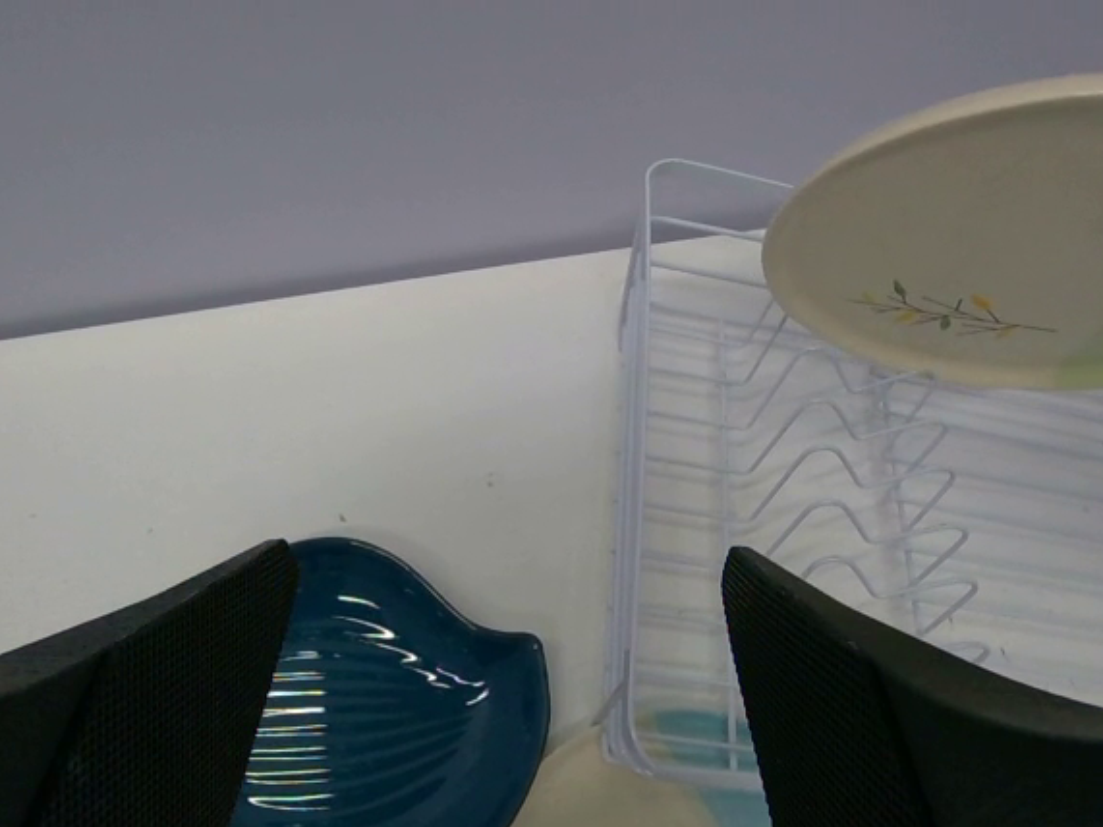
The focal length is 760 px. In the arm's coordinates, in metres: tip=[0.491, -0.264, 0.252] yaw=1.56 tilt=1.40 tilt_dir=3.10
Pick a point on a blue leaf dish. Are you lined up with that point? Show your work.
Blue leaf dish: pixel (406, 719)
Where the gripper would land if it went straight down: (428, 744)
Gap right in the image ≈ -0.011 m
Gap up in the image ≈ 0.010 m
Image right, in the arm's axes = (cos(yaw), sin(yaw)) = (cos(1.56), sin(1.56)) = (0.011, 1.000)
Image up, in the arm's axes = (-sin(yaw), cos(yaw)) = (-1.000, 0.011)
Move = gap right · image right + gap up · image up = -0.011 · (0.011, 1.000) + 0.010 · (-1.000, 0.011) = (-0.010, -0.011) m
Goal = tip + move = (0.491, -0.264) + (-0.010, -0.011) = (0.481, -0.275) m
Length of the move = √((-0.010)² + (-0.011)²) = 0.015 m
Lined up (within 0.02 m)? 0.015 < 0.02, so yes
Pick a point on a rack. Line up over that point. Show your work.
Rack: pixel (976, 520)
Where the gripper would land if it went straight down: (428, 744)
Gap right in the image ≈ 0.324 m
Gap up in the image ≈ 0.146 m
Image right, in the arm's axes = (cos(yaw), sin(yaw)) = (cos(1.56), sin(1.56)) = (0.011, 1.000)
Image up, in the arm's axes = (-sin(yaw), cos(yaw)) = (-1.000, 0.011)
Move = gap right · image right + gap up · image up = 0.324 · (0.011, 1.000) + 0.146 · (-1.000, 0.011) = (-0.142, 0.326) m
Goal = tip + move = (0.491, -0.264) + (-0.142, 0.326) = (0.349, 0.062) m
Length of the move = √((-0.142)² + 0.326²) = 0.356 m
Lined up before the move (within 0.02 m)? 0.356 ≥ 0.02, so no
